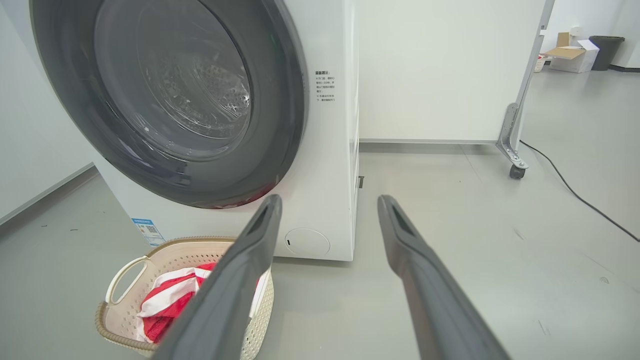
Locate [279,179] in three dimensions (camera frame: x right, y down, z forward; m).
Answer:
(-0.071, -0.037, 0.432)

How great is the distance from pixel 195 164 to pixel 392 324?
0.498m

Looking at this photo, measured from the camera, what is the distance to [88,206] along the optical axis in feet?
3.145

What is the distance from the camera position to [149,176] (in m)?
0.480

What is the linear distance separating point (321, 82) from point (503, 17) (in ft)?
2.655

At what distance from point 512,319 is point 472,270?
126mm

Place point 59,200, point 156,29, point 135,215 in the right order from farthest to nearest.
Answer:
point 59,200 > point 135,215 > point 156,29

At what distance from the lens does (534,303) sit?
486mm

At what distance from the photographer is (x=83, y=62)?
39.9 centimetres

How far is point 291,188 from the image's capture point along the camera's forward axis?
480mm

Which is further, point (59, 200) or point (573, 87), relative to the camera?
point (573, 87)

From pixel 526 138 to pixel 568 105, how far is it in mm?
720

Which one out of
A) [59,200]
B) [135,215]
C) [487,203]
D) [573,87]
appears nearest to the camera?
[135,215]

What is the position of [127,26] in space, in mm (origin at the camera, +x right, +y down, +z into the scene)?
(-317, -287, 385)

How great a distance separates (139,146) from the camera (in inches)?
18.88

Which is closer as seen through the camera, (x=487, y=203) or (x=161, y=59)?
(x=161, y=59)

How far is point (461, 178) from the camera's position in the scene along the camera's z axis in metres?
0.887

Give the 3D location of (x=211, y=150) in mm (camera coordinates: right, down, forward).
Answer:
(-212, -98, 475)

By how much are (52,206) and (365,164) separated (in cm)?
134.1

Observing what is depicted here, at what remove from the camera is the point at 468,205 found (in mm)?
761

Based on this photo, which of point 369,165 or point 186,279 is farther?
point 369,165

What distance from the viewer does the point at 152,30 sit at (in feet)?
1.259

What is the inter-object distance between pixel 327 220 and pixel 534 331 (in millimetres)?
446
